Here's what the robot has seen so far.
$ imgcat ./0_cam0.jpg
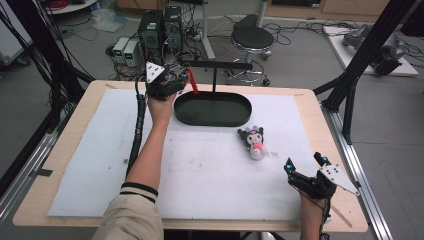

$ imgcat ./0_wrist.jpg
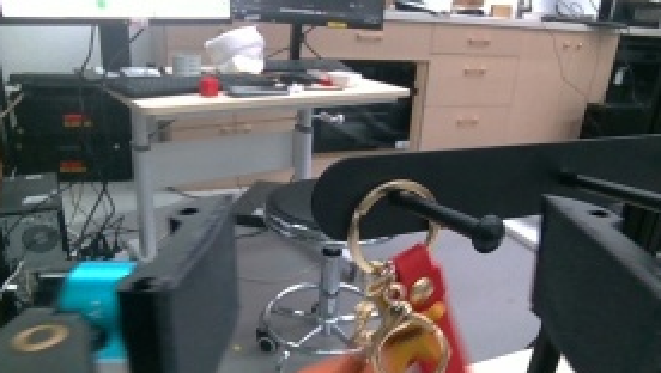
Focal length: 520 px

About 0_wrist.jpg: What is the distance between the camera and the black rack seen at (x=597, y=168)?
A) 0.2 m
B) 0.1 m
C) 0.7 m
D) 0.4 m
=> A) 0.2 m
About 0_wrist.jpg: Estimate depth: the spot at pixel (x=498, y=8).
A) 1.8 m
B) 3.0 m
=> B) 3.0 m
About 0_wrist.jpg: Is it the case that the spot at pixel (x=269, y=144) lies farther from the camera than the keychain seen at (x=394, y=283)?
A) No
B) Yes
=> B) Yes
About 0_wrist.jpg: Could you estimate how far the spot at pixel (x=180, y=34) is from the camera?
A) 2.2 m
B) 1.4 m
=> A) 2.2 m
